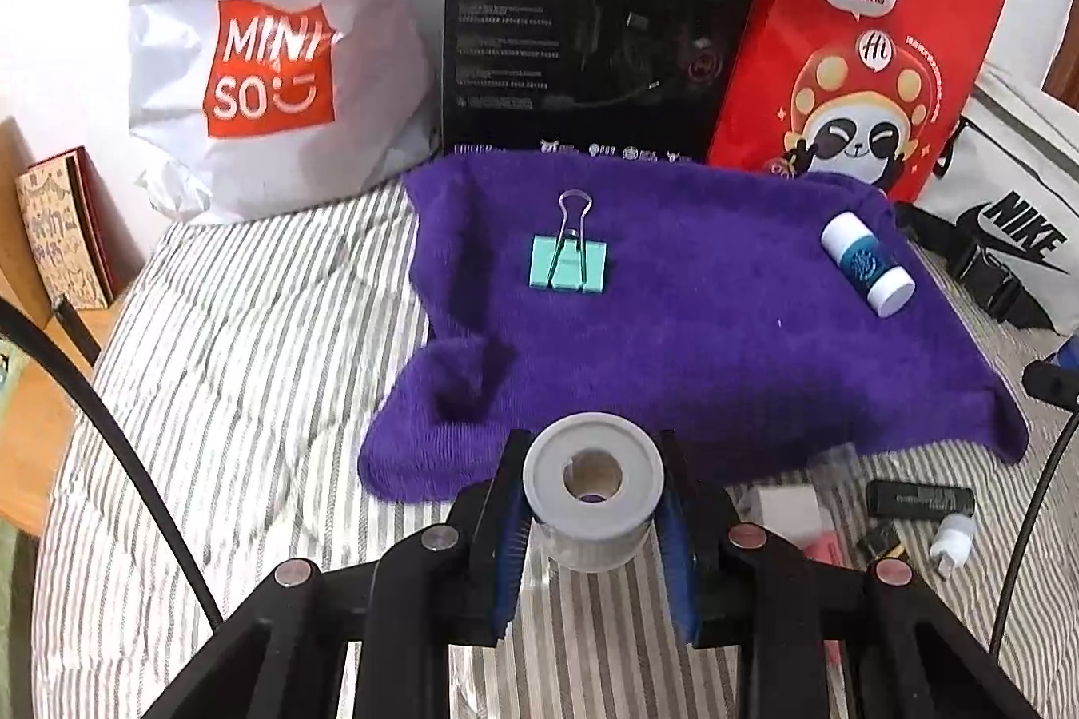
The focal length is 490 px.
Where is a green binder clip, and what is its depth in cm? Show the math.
Position in the image: (565, 264)
Endpoints: (535, 236), (604, 243)
Apparent span = sqrt((604 - 535)**2 + (243 - 236)**2) = 69 px
True span ~ 3.9 cm
Distance = focal length * true span / apparent span = 490 * 3.9 / 69 = 27.7 cm
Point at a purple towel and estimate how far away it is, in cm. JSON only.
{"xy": [725, 331], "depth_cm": 27.2}
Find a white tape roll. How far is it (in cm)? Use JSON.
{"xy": [591, 472], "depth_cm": 10.2}
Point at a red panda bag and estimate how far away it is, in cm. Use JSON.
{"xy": [871, 25], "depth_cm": 27.7}
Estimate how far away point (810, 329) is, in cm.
28.4
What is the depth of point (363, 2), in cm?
20.0
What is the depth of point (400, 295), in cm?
26.5
